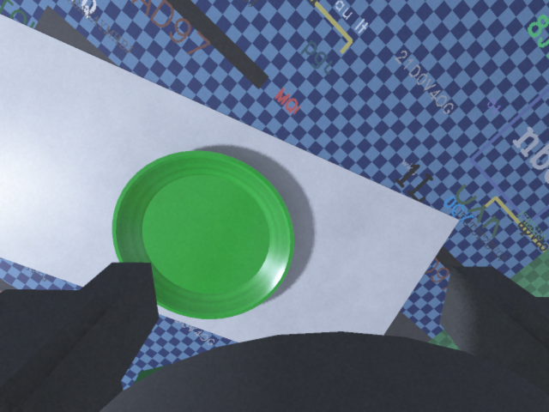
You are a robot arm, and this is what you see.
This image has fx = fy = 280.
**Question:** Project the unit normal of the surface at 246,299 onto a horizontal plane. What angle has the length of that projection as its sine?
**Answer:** 29 deg.

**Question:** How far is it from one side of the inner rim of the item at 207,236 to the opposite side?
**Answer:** 16 cm.

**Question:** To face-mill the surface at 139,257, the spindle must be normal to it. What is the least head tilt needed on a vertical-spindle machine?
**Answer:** 28 deg.

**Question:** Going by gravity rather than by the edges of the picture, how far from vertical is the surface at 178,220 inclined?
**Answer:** 90 deg.

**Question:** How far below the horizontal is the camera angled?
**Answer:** 74 deg.

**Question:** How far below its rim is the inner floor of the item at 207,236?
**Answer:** 1 cm.

